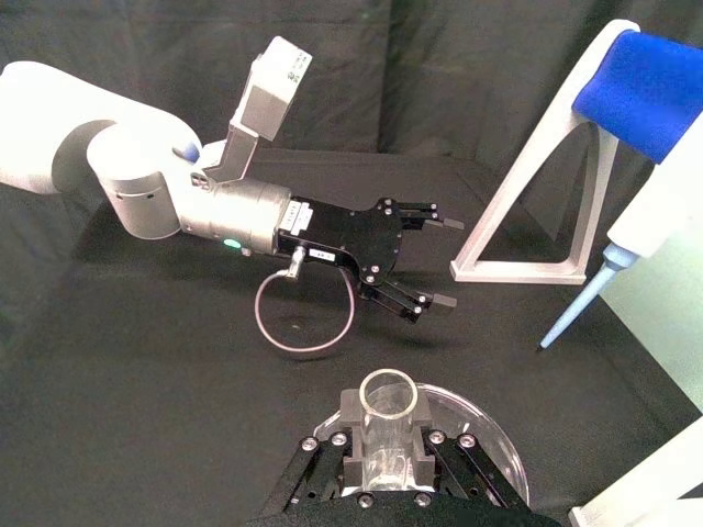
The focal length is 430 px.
What's the depth to the spot at pixel x=264, y=303 in inches?
17.2
What's the depth to the spot at pixel x=367, y=109 in inches?
28.5
What's the depth to the spot at pixel x=610, y=335 in inches?
17.8
What's the depth to the spot at pixel x=48, y=89 in inches?
13.5
What's the depth to the spot at pixel x=247, y=382 in inches?
14.2
What's the depth to the spot at pixel x=553, y=384 in inches?
15.5
Depth to the spot at pixel x=579, y=260, please. Answer in inches.
19.8
